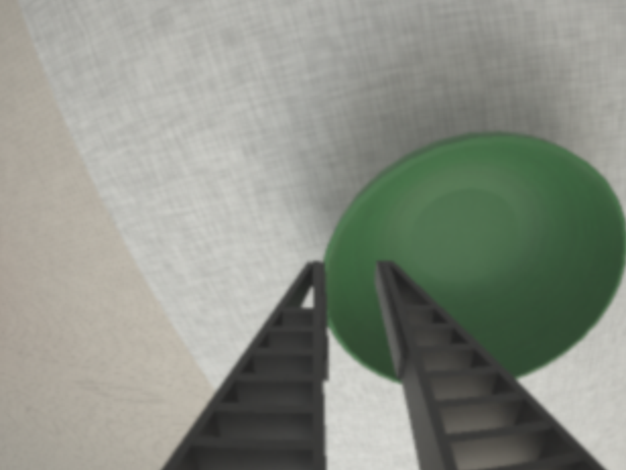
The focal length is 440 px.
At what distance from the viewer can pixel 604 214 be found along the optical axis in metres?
0.210

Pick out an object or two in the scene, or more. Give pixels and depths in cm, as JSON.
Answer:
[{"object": "bowl", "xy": [482, 247], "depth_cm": 27.4}]

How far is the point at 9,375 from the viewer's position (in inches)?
81.60

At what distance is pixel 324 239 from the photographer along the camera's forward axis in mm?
287

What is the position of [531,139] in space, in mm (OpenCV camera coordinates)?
(98, -43, 178)

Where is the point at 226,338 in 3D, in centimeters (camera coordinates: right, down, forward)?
(-7.1, 8.5, 35.0)

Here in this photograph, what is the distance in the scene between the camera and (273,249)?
11.62 inches

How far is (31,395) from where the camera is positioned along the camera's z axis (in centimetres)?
215.6

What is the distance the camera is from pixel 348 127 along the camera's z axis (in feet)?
0.799

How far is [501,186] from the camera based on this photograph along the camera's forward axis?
0.248 m

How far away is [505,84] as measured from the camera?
21.9cm
